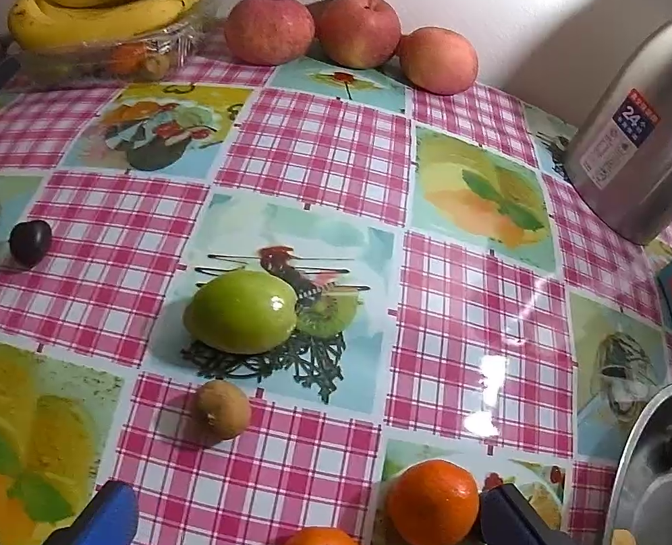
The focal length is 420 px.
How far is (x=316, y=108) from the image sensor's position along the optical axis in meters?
0.310

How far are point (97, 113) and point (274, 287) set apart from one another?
0.769ft

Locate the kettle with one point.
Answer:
(664,124)

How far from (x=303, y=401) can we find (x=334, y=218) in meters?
0.115

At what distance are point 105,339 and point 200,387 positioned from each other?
65mm

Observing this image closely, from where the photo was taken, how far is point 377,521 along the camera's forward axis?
0.164 meters

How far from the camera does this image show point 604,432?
8.24 inches

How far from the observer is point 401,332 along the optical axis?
218 millimetres

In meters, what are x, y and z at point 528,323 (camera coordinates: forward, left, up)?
(0.239, -0.121, -0.027)

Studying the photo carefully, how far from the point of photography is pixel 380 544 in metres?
0.158

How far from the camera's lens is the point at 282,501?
16.1 centimetres

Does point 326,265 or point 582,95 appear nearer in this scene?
point 326,265

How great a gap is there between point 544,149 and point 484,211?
0.151 metres

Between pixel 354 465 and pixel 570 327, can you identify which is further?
pixel 570 327

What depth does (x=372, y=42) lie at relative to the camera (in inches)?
13.16

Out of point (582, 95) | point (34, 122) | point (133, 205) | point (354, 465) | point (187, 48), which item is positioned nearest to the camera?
point (354, 465)

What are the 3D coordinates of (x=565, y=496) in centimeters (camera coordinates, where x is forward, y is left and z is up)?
(18.3, -13.4, -11.8)

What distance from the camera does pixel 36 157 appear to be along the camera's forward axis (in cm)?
24.6
